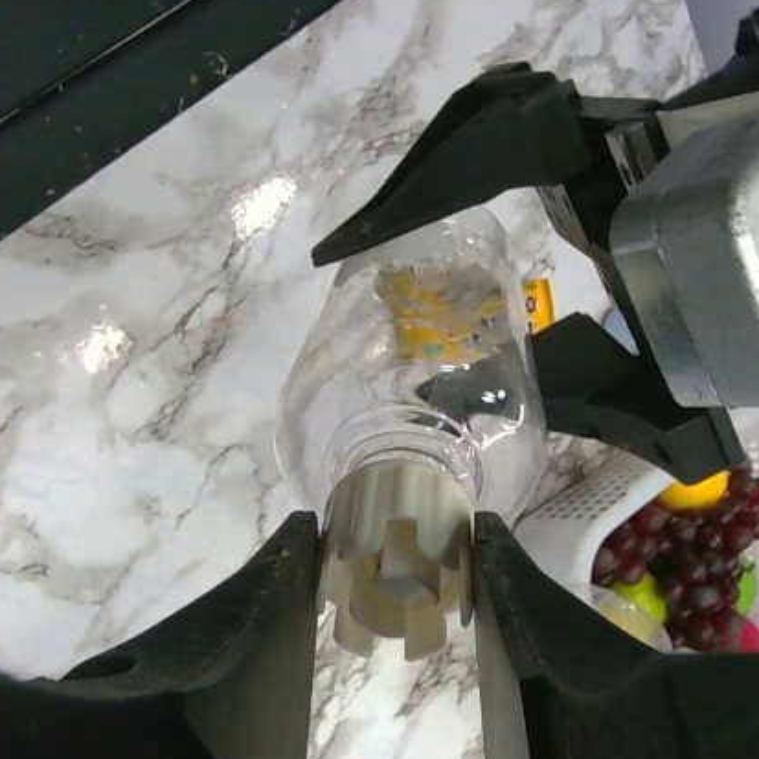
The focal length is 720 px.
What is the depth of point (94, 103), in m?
0.339
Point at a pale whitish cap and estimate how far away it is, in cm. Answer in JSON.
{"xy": [396, 570], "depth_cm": 13.2}
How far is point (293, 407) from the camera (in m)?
0.181
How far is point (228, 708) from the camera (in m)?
0.076
